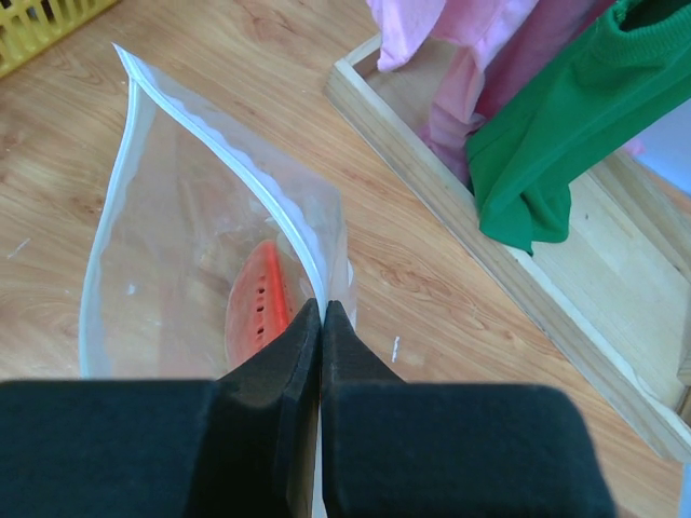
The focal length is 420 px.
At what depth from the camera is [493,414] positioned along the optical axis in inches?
1.25

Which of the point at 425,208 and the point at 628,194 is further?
the point at 628,194

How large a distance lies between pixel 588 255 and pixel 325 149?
34.9 cm

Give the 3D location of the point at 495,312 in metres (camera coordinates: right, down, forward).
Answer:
(0.169, 0.062, 0.463)

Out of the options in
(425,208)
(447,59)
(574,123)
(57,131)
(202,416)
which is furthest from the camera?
(447,59)

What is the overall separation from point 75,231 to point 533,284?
440mm

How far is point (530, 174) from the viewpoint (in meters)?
0.33

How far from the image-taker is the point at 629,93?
0.22 meters

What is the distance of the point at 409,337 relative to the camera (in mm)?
427

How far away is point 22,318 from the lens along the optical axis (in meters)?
0.34

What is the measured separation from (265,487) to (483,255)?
1.430ft

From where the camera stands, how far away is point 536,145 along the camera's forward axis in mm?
287

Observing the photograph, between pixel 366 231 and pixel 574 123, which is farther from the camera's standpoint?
pixel 366 231

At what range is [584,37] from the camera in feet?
0.82

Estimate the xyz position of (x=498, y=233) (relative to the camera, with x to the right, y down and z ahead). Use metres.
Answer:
(0.152, -0.022, 0.409)

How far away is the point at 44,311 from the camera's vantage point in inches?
13.46

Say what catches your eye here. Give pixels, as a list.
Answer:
- zipper (233, 162)
- zip-top bag (194, 248)

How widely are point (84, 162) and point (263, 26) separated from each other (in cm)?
24.8
